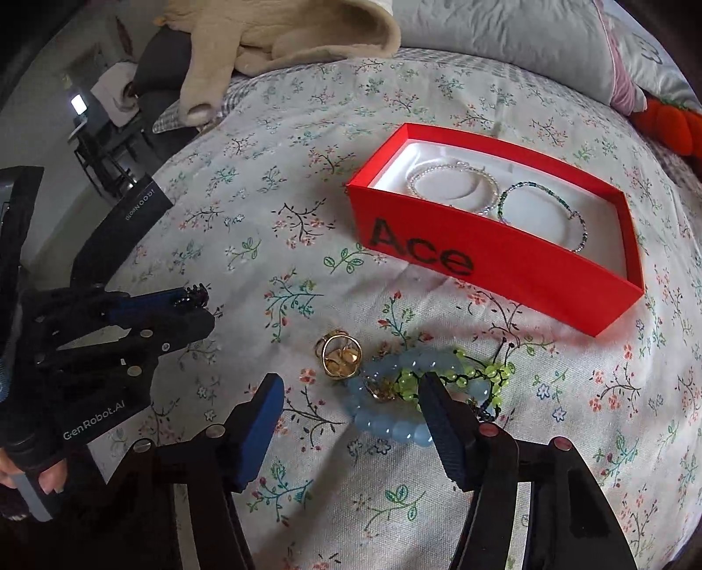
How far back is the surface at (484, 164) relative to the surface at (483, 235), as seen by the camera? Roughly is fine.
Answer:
39 mm.
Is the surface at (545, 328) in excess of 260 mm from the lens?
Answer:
No.
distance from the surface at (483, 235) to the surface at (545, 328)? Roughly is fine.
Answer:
73 mm.
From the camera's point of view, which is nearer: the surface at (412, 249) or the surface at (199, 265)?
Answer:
The surface at (412, 249).
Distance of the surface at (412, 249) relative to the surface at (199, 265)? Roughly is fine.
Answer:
178 mm.
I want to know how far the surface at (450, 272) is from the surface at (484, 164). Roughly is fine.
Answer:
88 mm.
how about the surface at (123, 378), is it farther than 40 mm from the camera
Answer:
Yes.
